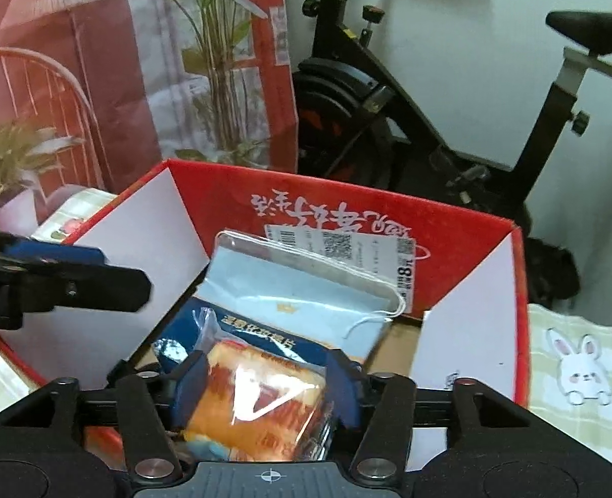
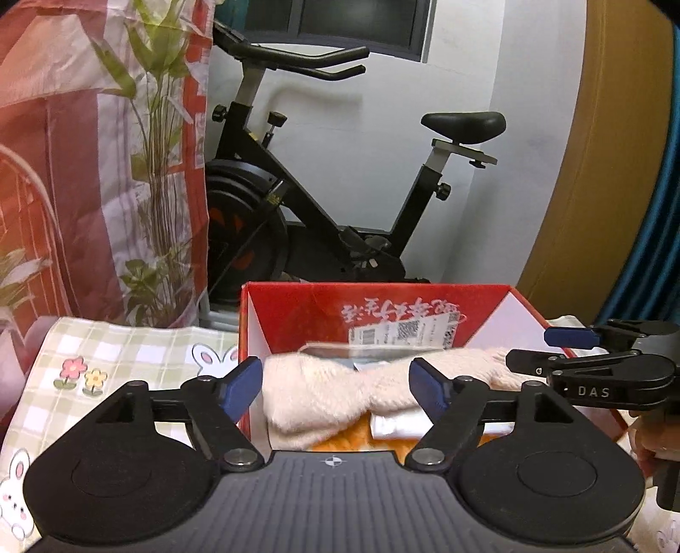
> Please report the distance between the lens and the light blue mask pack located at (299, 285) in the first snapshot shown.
approximately 33.4 centimetres
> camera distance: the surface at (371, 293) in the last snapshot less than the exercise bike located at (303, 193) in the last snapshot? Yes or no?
yes
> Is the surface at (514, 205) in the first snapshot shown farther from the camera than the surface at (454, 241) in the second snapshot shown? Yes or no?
no
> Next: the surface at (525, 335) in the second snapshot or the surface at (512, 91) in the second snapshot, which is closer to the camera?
the surface at (525, 335) in the second snapshot
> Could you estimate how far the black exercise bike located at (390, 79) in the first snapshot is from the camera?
approximately 85.4 centimetres
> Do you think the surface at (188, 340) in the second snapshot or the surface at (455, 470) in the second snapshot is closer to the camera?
the surface at (455, 470) in the second snapshot
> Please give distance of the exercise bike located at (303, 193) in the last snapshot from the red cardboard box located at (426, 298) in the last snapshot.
approximately 69.0 centimetres
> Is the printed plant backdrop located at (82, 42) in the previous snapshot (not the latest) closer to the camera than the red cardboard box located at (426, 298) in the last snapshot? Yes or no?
no
